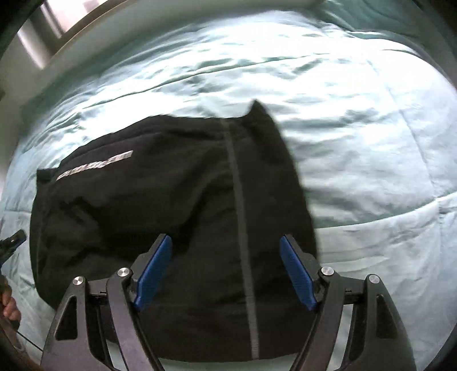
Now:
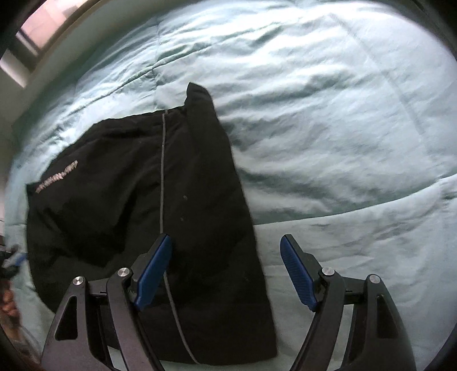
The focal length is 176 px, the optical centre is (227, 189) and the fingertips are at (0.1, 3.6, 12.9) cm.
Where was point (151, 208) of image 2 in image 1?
[227, 209]
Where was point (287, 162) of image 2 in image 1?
[328, 180]
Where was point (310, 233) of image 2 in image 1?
[343, 237]
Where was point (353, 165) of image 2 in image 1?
[375, 186]
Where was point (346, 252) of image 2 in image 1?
[369, 253]
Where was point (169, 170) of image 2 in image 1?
[241, 176]
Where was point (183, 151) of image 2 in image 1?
[253, 161]
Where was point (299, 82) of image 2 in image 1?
[337, 114]
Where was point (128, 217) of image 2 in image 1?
[196, 217]
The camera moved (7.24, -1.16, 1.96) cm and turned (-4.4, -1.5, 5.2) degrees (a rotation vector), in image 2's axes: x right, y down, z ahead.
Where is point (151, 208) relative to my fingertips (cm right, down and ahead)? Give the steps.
Match in image 1: (227, 209)
Lens distortion: small
Without the rotation = (227, 209) rotated by (4.4, 1.5, -5.2) degrees = (233, 195)
Disparity in x = 233 − 151 = 82 px
Pixels from centre = 233 − 227 = 6 px
Depth = (focal length × move right − pixels from centre × move ahead) ÷ disparity = (176 × 7.24 − 6 × 1.96) ÷ 82 = (1274.24 − 11.76) ÷ 82 = 1262.48 ÷ 82 = 15.4 cm
Right of the camera ≈ -7.2 cm
Down from the camera ≈ 1.8 cm
Offset = (right, down, depth) − fingertips = (-7.2, 1.8, 15.4) − (0.1, 3.6, 12.9) = (-7.3, -1.8, 2.5) cm
Would closing now pinch that exact spot? no
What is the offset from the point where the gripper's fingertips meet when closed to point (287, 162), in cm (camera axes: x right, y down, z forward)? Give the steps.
Match in image 1: (328, 180)
Lens distortion: too large to triangulate
Depth ≈ 18.4 cm
Right of the camera ≈ 6.6 cm
Down from the camera ≈ -3.0 cm
Offset = (right, down, depth) − fingertips = (6.6, -3.0, 18.4) − (0.1, 3.6, 12.9) = (6.5, -6.6, 5.5) cm
Would closing now pinch that exact spot? no
